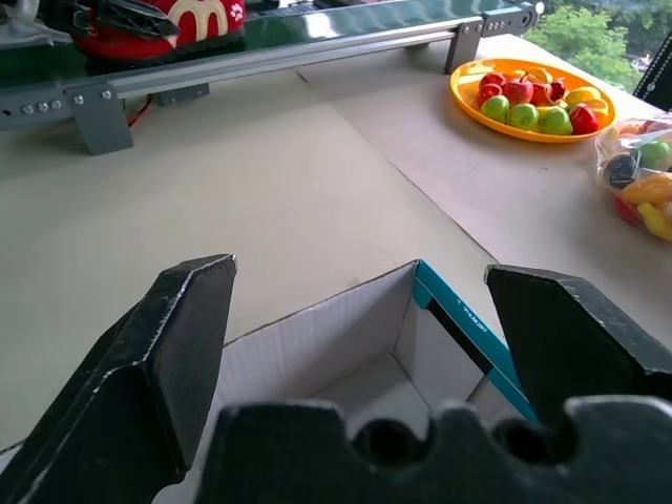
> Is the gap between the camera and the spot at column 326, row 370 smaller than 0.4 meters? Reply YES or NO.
YES
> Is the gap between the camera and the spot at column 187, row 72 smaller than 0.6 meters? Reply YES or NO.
YES
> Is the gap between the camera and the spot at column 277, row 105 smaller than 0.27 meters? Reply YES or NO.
NO
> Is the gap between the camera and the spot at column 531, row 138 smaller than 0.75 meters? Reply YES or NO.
YES
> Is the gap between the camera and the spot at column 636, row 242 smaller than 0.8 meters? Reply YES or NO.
YES
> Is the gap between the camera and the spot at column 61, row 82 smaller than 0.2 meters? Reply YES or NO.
NO
